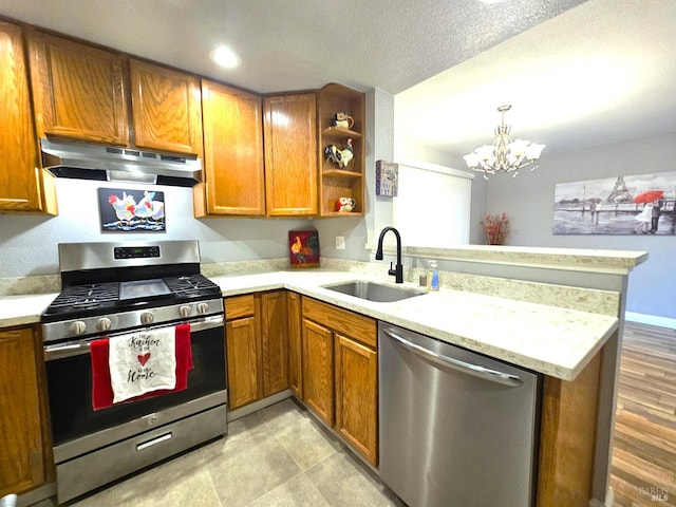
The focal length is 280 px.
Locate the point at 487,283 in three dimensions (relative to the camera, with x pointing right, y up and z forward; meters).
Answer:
(0.80, -0.16, 1.50)

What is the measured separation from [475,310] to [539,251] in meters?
0.42

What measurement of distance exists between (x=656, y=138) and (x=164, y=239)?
5.70 m

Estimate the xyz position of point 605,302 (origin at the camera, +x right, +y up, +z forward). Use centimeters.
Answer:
(107, -20, 112)

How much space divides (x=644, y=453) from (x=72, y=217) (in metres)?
3.63

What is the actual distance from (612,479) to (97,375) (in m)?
2.57

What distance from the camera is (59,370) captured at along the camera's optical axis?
4.10ft

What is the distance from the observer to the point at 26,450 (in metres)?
1.26

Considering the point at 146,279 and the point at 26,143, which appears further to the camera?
the point at 146,279

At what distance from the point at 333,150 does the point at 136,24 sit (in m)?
1.25

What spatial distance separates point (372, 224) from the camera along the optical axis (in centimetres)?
215

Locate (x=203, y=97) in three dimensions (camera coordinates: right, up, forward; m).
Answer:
(-0.90, 1.04, 1.87)

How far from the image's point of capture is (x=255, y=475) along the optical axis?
145 centimetres

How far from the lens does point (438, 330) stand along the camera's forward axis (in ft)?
3.29

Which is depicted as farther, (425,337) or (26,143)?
(26,143)

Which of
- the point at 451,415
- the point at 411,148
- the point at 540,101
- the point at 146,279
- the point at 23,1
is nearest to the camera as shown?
the point at 451,415

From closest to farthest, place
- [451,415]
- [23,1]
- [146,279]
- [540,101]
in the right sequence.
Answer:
[451,415]
[23,1]
[146,279]
[540,101]

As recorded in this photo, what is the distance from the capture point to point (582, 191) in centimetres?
415

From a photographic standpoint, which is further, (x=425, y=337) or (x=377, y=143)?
(x=377, y=143)

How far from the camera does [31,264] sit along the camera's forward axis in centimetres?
165

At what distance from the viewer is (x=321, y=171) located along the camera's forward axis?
2100 millimetres

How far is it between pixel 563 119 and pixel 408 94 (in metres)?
1.95

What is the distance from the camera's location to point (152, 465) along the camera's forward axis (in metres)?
1.52
